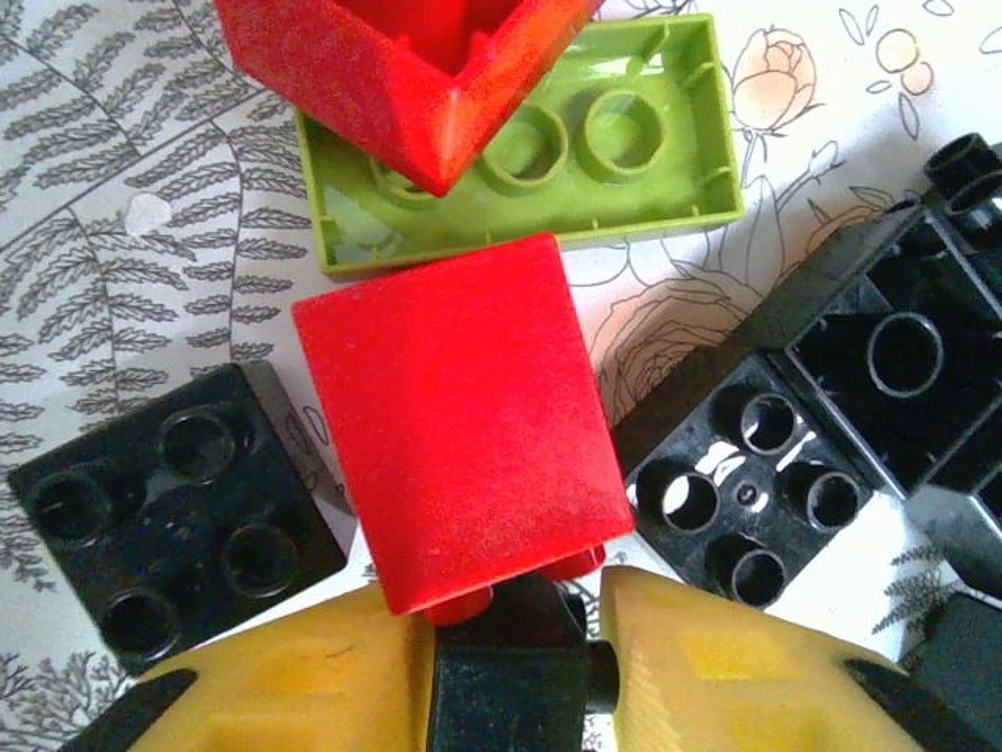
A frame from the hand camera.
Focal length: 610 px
Would a ruler show the red two-by-two plastic brick seen at (x=450, y=368) as wider than 6 centimeters? Yes or no? no
What's the camera's distance to the flower-printed table cover? Answer in centimetres. Estimated at 9.4 centimeters.
